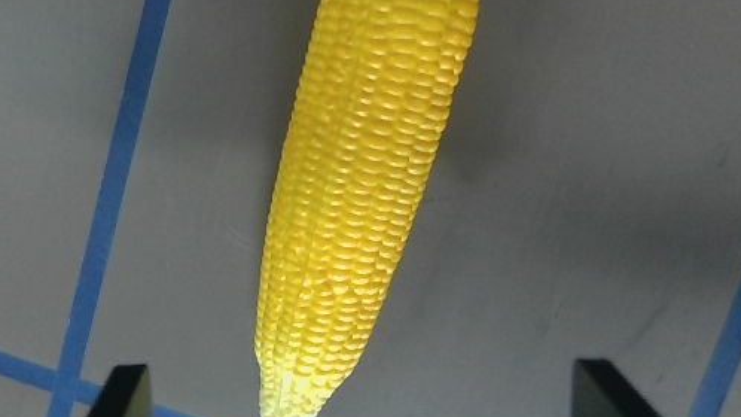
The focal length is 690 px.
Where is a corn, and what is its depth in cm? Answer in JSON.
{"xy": [395, 24], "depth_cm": 20.4}
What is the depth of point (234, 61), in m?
0.26
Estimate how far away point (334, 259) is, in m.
0.22
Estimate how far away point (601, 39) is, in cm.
24.1
